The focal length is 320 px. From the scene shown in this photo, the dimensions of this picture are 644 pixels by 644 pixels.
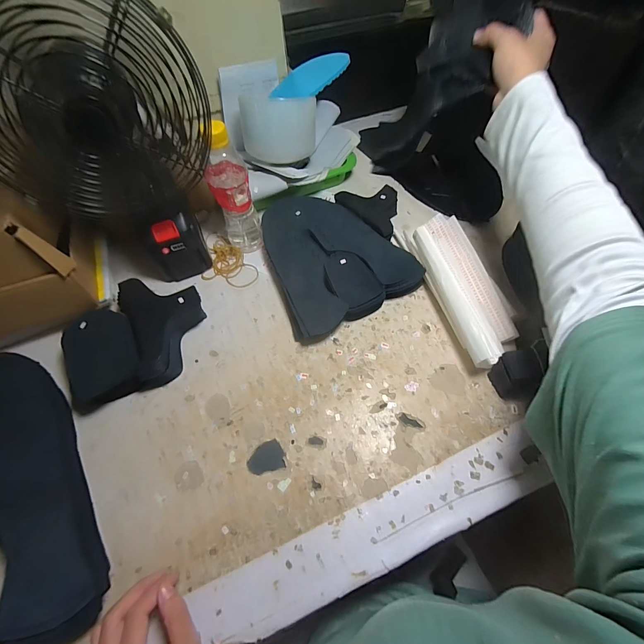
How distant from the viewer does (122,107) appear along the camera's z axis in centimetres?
32.1

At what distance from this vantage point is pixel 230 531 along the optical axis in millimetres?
333

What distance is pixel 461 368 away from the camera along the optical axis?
41.0cm

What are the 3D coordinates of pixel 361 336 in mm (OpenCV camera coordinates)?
(55, 20, 441)

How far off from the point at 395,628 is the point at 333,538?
0.122 metres

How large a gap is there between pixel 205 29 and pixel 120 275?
40.2 centimetres

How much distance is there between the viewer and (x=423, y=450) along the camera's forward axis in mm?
364

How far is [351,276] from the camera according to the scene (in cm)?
44.6

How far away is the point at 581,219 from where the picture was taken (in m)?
0.275

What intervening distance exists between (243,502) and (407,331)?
289mm

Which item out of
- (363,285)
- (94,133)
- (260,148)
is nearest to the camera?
(94,133)

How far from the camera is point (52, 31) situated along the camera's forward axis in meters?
0.255

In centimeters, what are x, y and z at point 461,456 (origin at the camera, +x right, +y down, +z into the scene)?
(15.7, 15.1, 35.9)

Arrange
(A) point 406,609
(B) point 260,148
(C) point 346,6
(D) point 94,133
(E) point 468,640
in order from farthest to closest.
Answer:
(C) point 346,6, (B) point 260,148, (D) point 94,133, (A) point 406,609, (E) point 468,640

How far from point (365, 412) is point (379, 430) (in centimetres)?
2.6

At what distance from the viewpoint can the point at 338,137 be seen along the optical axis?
0.581m

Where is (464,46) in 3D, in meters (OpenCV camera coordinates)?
(0.171, -0.331, 0.383)

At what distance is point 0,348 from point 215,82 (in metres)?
0.532

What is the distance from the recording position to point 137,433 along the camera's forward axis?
387mm

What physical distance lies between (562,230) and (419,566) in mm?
475

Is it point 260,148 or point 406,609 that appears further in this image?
point 260,148

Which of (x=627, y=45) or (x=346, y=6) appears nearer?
(x=346, y=6)

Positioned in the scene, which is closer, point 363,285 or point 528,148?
point 528,148
